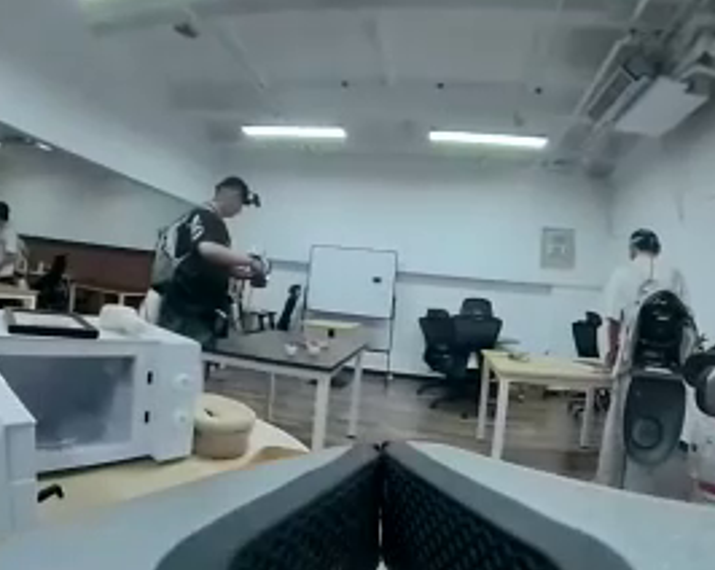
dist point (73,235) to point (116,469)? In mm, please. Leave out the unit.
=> 6319
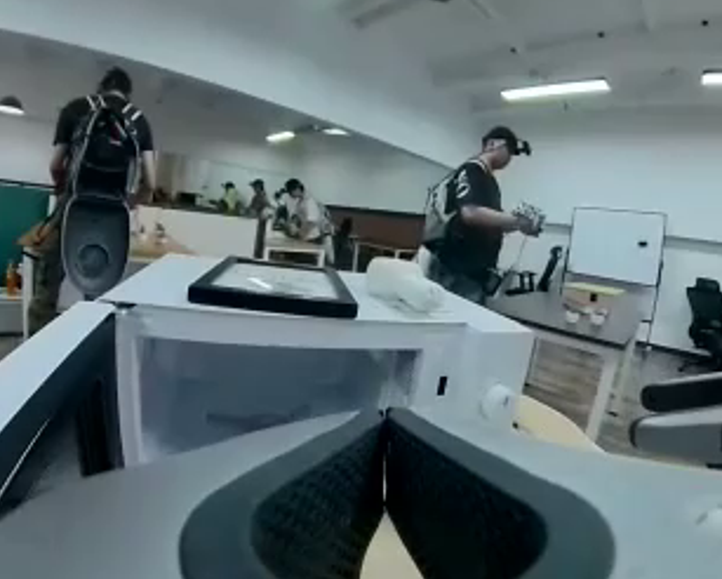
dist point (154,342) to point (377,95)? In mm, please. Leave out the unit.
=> 4178
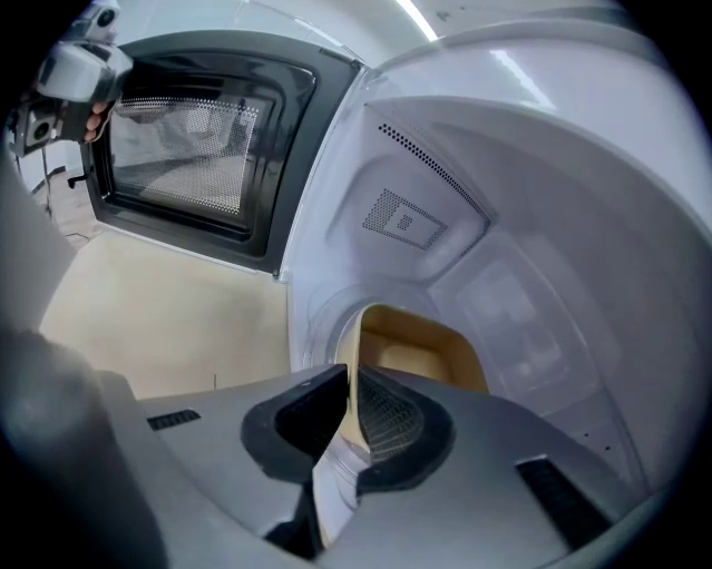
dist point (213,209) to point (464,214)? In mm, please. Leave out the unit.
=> 313
